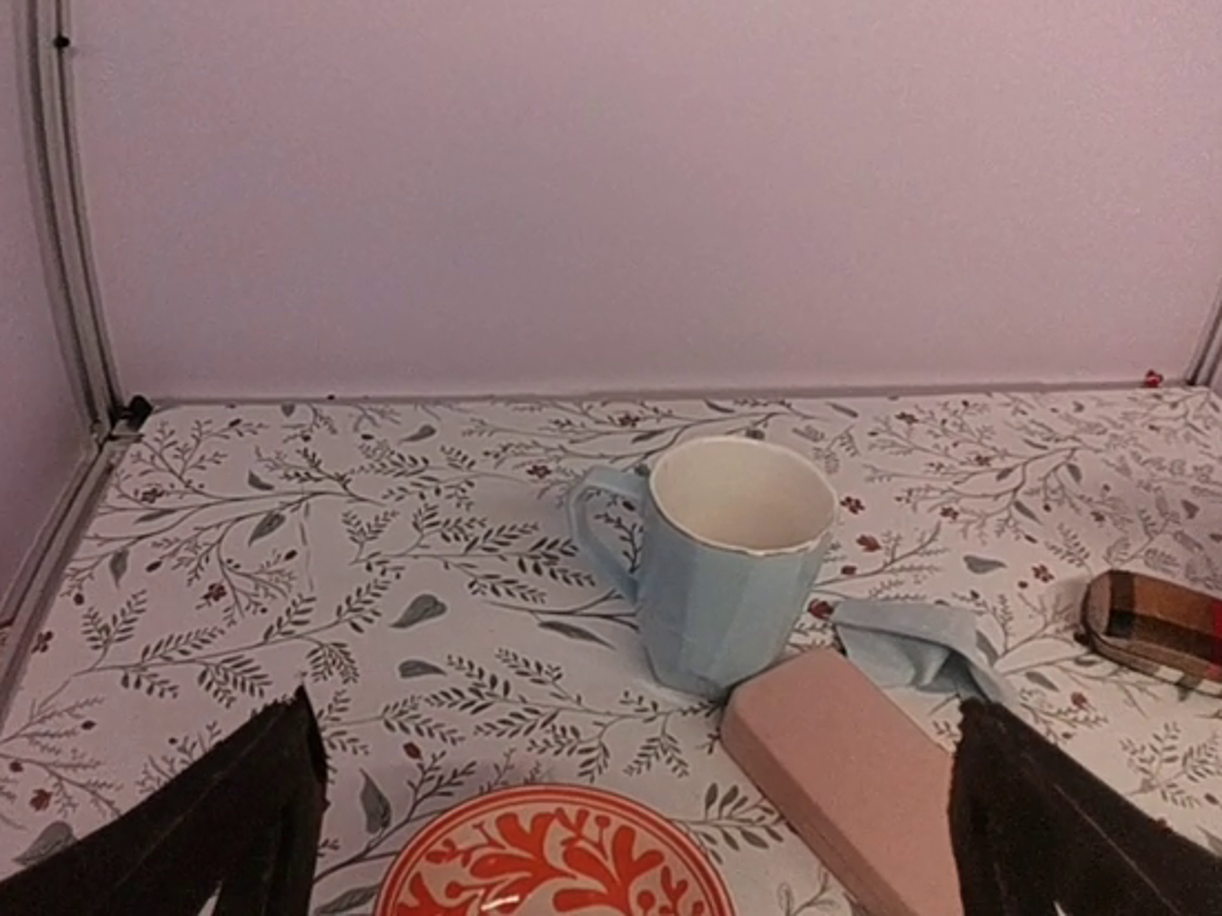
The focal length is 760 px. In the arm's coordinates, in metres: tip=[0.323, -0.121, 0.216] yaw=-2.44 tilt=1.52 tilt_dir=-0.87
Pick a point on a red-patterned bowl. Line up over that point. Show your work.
Red-patterned bowl: at (533, 850)
Going straight down, the gripper lands: below the image
Gap right in the image ≈ -0.013 m
Gap up in the image ≈ 0.068 m
Image right, in the arm's axes = (cos(yaw), sin(yaw)) = (cos(-2.44), sin(-2.44)) = (-0.764, -0.645)
Image up, in the arm's axes = (-sin(yaw), cos(yaw)) = (0.645, -0.764)
Move = gap right × image right + gap up × image up = -0.013 × (-0.764, -0.645) + 0.068 × (0.645, -0.764) = (0.054, -0.044) m
Goal = tip + move = (0.323, -0.121) + (0.054, -0.044) = (0.377, -0.165) m
Length of the move = √(0.054² + (-0.044)²) = 0.070 m
Lined up already (within 0.02 m)? 0.070 ≥ 0.02, so no
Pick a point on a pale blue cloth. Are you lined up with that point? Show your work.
Pale blue cloth: at (908, 644)
Going straight down, the gripper lands: below the image
Gap right in the image ≈ 0.168 m
Gap up in the image ≈ 0.193 m
Image right, in the arm's axes = (cos(yaw), sin(yaw)) = (cos(-2.44), sin(-2.44)) = (-0.764, -0.645)
Image up, in the arm's axes = (-sin(yaw), cos(yaw)) = (0.645, -0.764)
Move = gap right × image right + gap up × image up = 0.168 × (-0.764, -0.645) + 0.193 × (0.645, -0.764) = (-0.004, -0.256) m
Goal = tip + move = (0.323, -0.121) + (-0.004, -0.256) = (0.319, -0.377) m
Length of the move = √((-0.004)² + (-0.256)²) = 0.256 m
Lined up (within 0.02 m)? 0.256 ≥ 0.02, so no
